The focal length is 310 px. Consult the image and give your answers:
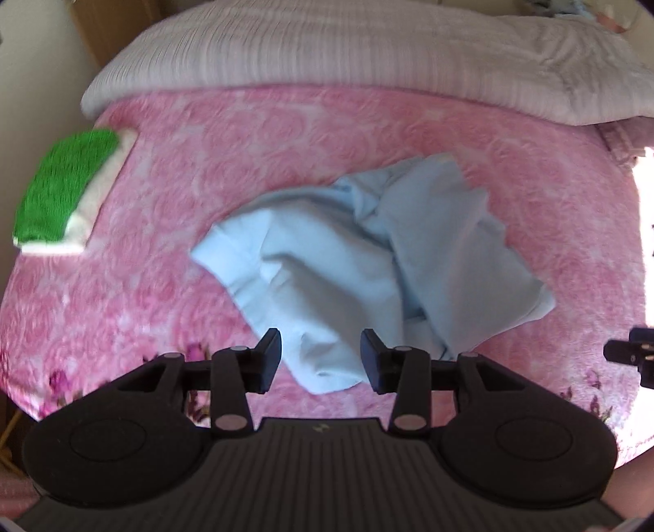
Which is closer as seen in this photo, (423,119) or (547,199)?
(547,199)

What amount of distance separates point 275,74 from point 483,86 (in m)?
0.48

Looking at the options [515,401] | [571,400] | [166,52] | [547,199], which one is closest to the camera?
[515,401]

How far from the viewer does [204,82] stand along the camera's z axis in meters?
0.60

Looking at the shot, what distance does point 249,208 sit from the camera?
45.9 centimetres

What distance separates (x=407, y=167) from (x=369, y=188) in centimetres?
10.8

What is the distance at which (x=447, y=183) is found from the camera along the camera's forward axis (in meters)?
0.41

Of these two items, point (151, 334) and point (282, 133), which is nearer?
point (151, 334)

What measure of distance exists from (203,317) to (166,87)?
60.1cm

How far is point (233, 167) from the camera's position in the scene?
0.52m

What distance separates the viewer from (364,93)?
60.3 cm

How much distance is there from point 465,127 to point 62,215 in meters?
0.81

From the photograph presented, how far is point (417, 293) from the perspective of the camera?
0.36 m

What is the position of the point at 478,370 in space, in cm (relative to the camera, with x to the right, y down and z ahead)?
(4.9, 3.3, 8.5)

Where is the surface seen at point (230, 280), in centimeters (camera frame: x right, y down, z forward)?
(-12.6, 1.8, 41.1)

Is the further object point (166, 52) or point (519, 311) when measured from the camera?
point (166, 52)

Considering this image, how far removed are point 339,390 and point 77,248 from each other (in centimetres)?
50.1

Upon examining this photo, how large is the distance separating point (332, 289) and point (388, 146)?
1.069 ft

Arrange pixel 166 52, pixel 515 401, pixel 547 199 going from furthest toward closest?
pixel 166 52 > pixel 547 199 > pixel 515 401

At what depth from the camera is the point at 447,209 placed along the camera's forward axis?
386 mm

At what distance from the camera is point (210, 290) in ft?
1.36

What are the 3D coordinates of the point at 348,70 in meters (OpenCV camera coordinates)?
(0.056, -0.428, 0.576)

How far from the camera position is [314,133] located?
21.87 inches
